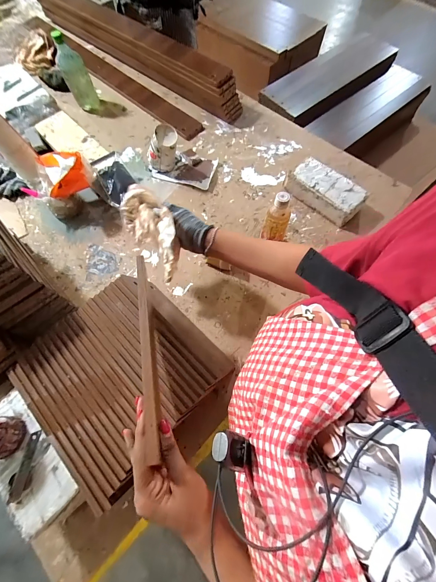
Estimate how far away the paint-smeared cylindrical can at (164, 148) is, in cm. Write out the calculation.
Edge pixels: (164, 123), (160, 172)
Actual size across the line of sight ~ 14.5 cm
Apparent size = sqrt((164 - 160)**2 + (172 - 123)**2) = 49 px
Focal length ~ 250 px
Distance from the camera = focal length * actual size / apparent size = 250 * 14.5 / 49 = 74.0 cm
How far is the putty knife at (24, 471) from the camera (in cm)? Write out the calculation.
Edge pixels: (41, 430), (8, 503)
Actual size across the line of sight ~ 12.9 cm
Apparent size = sqrt((41 - 8)**2 + (503 - 430)**2) = 80 px
Distance from the camera = focal length * actual size / apparent size = 250 * 12.9 / 80 = 40.3 cm
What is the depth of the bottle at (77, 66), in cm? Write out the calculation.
Edge pixels: (52, 30), (94, 111)
Actual size across the line of sight ~ 30.3 cm
Apparent size = sqrt((94 - 52)**2 + (111 - 30)**2) = 91 px
Distance from the camera = focal length * actual size / apparent size = 250 * 30.3 / 91 = 83.2 cm
